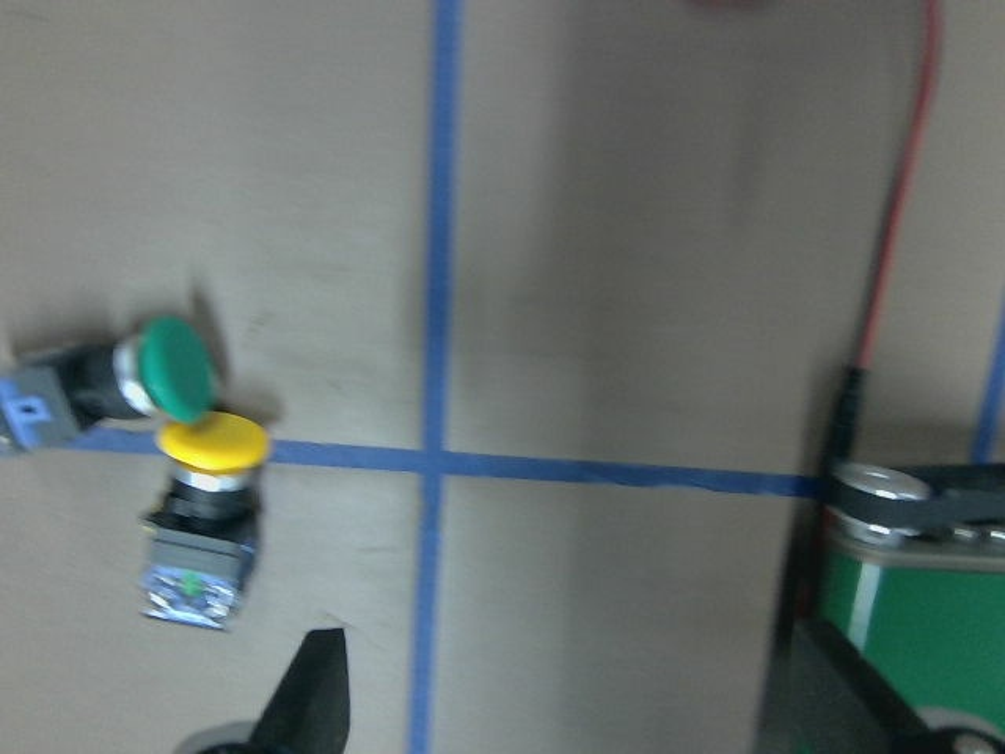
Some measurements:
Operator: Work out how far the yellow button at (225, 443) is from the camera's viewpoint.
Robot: 27.6 cm
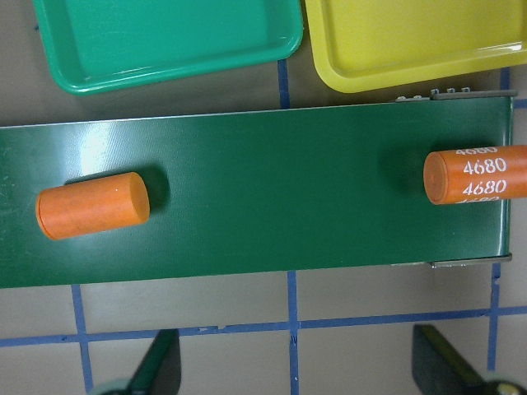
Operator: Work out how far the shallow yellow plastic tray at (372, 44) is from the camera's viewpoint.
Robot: 39.8 cm
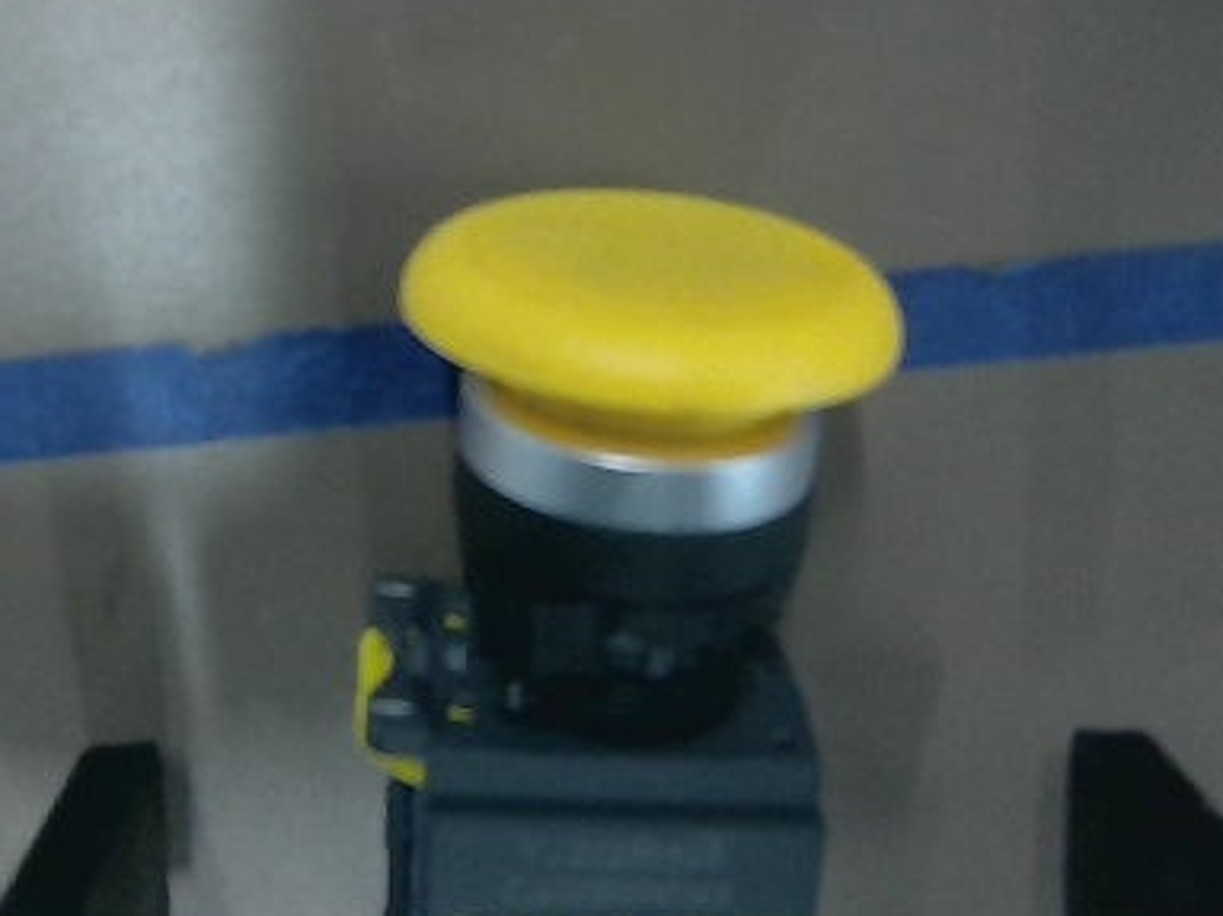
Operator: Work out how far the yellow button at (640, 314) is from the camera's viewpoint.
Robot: 11.0 cm
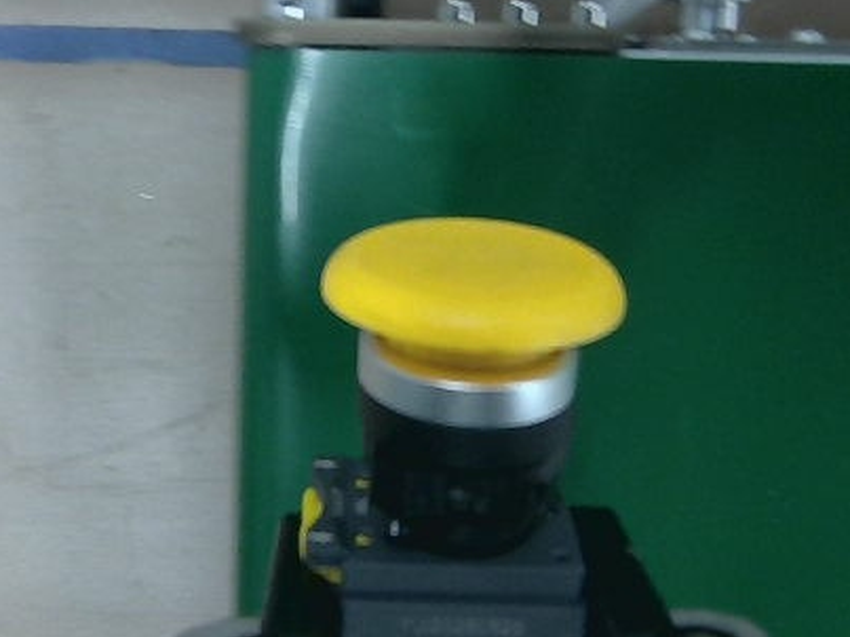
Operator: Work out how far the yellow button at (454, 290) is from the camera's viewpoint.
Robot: 12.5 cm
